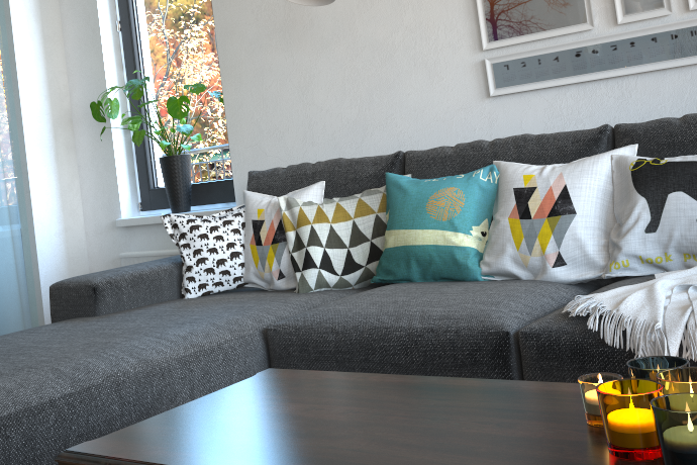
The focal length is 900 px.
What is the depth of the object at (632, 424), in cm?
112.3
